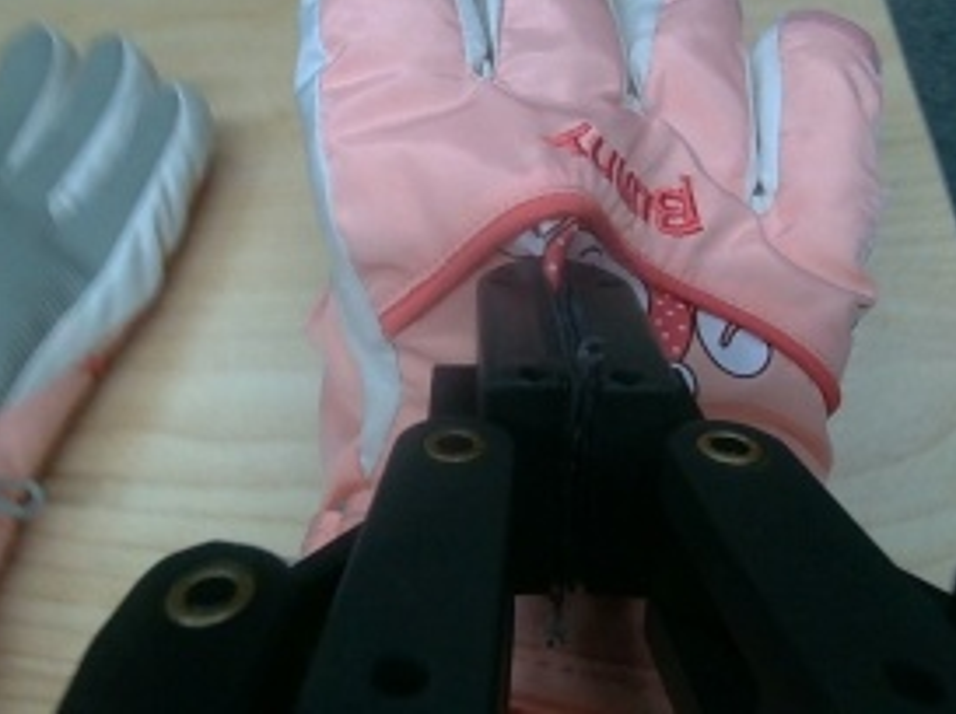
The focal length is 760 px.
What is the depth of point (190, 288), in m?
0.221
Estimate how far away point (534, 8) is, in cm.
13.0
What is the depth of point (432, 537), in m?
0.060
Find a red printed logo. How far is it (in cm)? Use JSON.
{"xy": [660, 204], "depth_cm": 12.3}
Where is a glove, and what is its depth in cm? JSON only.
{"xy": [548, 120], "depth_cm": 11.8}
